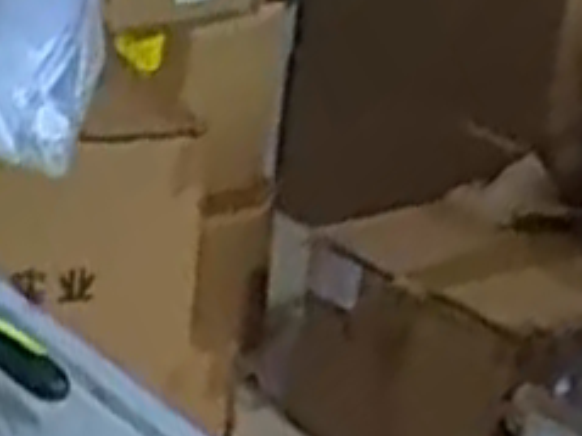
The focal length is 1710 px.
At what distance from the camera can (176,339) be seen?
1.847 m

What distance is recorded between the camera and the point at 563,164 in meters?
2.926

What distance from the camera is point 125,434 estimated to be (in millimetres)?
629

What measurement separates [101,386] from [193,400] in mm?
1246

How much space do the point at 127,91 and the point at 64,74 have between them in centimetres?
95.0

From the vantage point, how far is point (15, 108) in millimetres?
781

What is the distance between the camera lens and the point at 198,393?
6.227ft

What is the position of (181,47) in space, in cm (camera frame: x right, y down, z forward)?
(-14.1, -22.0, 220.4)

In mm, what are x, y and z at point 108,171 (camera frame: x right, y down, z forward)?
(-190, -48, 1776)

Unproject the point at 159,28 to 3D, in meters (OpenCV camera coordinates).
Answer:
(-0.169, -0.244, 2.192)

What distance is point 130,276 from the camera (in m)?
1.821

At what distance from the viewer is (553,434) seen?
1.980m

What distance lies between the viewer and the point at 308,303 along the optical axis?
2500 millimetres

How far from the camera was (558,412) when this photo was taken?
6.435 ft

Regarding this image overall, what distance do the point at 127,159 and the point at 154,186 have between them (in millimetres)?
39

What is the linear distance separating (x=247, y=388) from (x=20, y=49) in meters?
1.814
